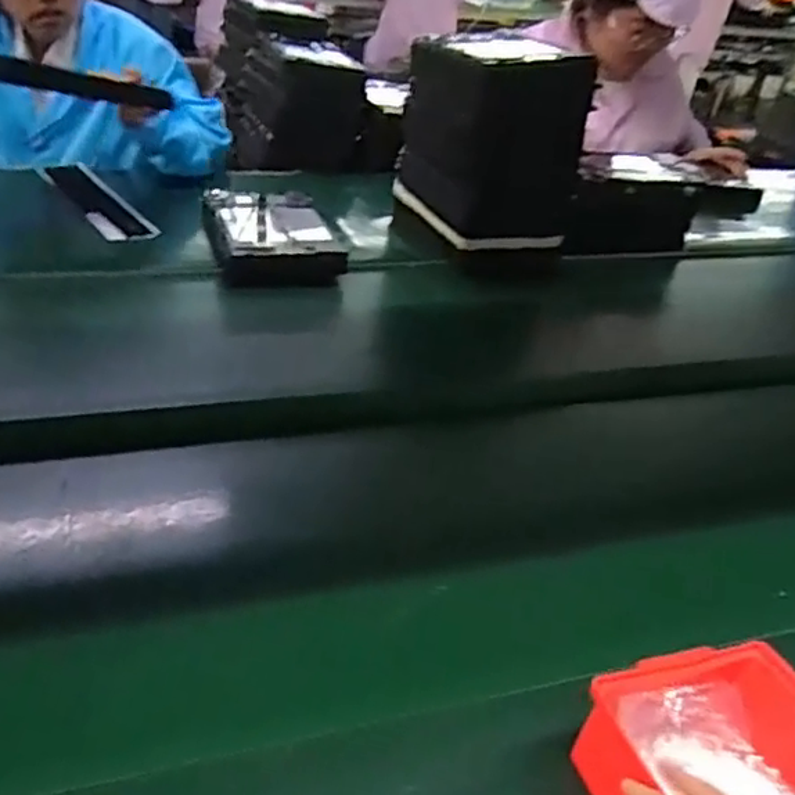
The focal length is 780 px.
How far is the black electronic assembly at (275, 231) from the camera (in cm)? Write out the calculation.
Edges: (208, 242), (344, 243)
Actual span ≈ 18.4 cm
Apparent span = sqrt((344 - 208)^2 + (243 - 242)^2) = 136 px
Depth = focal length * actual span / apparent span = 780 * 18.4 / 136 = 105.5 cm
